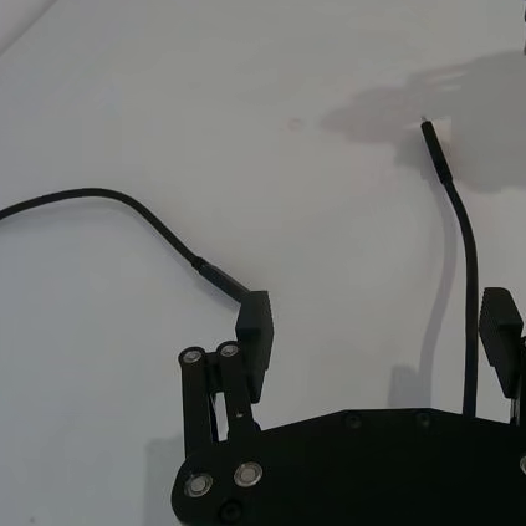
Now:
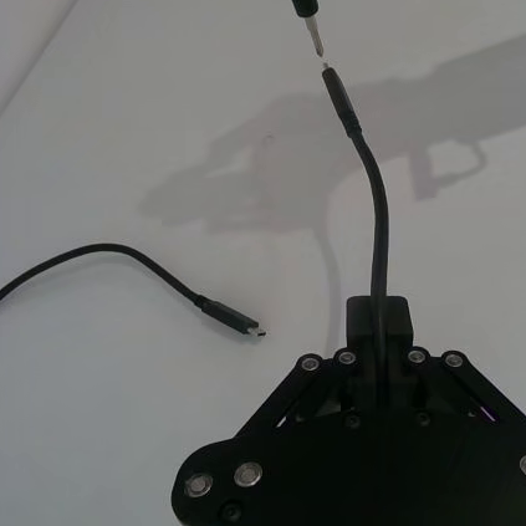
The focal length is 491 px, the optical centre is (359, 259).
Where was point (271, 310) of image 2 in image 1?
[272, 284]
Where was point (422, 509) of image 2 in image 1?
on the gripper
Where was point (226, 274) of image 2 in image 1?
[229, 239]
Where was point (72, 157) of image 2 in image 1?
[79, 93]
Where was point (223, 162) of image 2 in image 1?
[240, 123]
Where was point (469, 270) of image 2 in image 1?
hidden
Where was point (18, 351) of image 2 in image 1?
out of view
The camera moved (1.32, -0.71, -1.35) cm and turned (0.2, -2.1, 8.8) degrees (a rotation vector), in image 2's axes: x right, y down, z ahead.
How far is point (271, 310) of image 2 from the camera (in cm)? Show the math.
Same point in image 1: (272, 284)
Lens distortion: small
Without the rotation = (272, 284) rotated by (-0.2, 2.1, -8.8) degrees = (295, 297)
Parallax in x = 295 - 271 = 24 px
Pixels from centre = 295 - 359 = -64 px
Depth = (focal length × move right - pixels from centre × move ahead) / parallax = (491 × 1.32 - (-64) × (-1.35)) / 24 = (648.12 - 86.4) / 24 = 561.72 / 24 = 23.4 cm
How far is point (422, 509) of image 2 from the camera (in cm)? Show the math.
Same point in image 1: it moves with the camera, so can't triangulate
Depth by eye ≈ 9.7 cm
